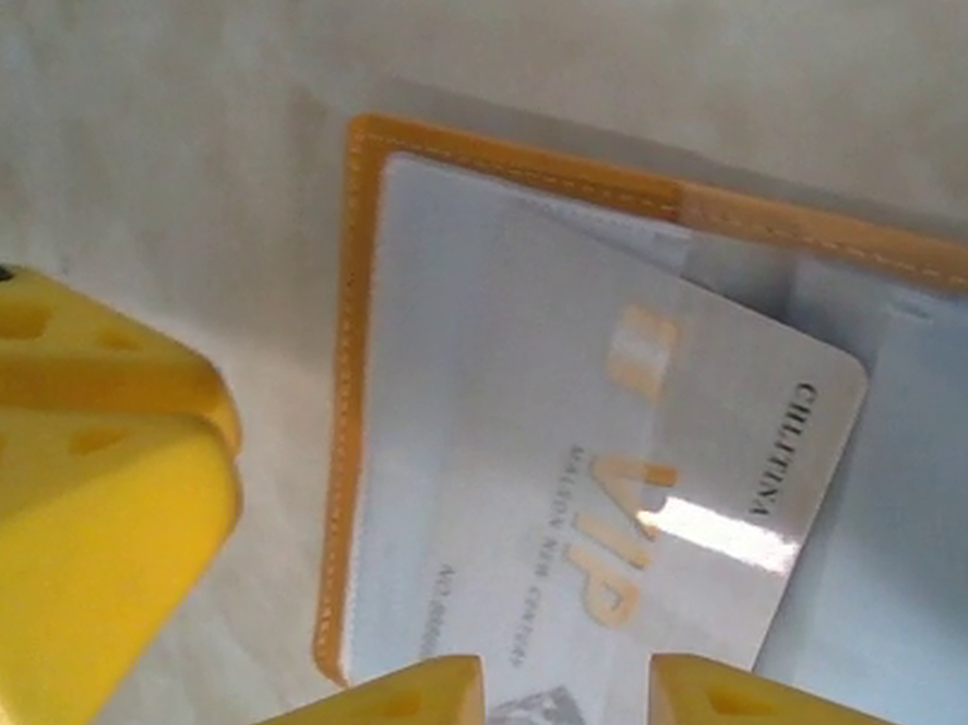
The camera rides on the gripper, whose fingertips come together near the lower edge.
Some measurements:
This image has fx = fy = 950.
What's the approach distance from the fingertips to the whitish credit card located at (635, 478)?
~35 mm.
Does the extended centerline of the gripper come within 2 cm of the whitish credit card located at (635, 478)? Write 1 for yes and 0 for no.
1
